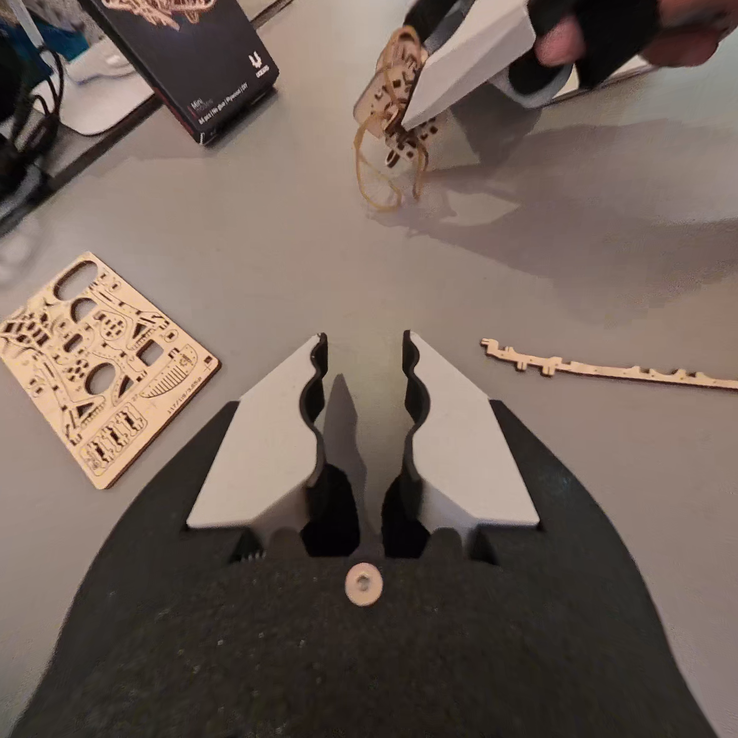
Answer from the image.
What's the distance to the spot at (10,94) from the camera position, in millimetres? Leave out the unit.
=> 1043
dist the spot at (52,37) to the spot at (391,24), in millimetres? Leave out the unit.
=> 2119
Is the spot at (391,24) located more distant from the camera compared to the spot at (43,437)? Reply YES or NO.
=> YES
